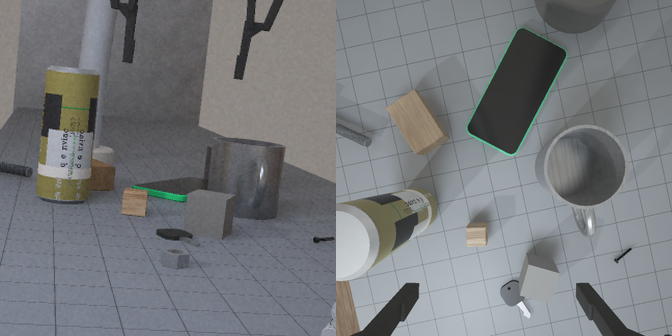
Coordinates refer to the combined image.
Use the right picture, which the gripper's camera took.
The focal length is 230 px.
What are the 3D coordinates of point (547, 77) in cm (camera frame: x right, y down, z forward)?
(5.3, -10.9, 27.4)

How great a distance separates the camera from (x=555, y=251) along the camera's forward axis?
0.923ft

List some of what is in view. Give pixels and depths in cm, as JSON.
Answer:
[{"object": "cube", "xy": [477, 234], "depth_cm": 26.1}, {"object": "block", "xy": [418, 123], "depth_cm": 25.8}, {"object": "phone", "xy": [517, 91], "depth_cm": 27.5}, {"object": "bolt", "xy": [622, 255], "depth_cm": 27.5}, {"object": "can", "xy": [372, 229], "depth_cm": 15.4}, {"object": "mug", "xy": [583, 171], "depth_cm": 27.7}]

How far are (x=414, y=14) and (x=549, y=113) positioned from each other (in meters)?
0.209

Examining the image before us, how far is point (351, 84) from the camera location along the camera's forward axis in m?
0.288

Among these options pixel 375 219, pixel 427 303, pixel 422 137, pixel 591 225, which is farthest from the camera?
pixel 427 303

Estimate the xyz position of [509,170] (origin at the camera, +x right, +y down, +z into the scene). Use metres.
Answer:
(0.006, 0.004, 0.283)

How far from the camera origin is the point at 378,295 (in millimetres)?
287

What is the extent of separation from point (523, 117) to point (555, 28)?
118 millimetres

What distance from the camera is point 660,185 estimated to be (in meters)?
0.278

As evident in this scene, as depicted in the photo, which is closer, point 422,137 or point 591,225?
point 591,225

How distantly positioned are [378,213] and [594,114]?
0.838ft

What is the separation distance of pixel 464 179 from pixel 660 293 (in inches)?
11.33

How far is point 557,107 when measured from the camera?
282 millimetres

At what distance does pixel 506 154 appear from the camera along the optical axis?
0.914ft

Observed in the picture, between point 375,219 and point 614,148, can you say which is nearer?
point 375,219

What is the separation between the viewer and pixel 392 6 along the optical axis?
287 mm

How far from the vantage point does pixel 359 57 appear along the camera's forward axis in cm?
28.8
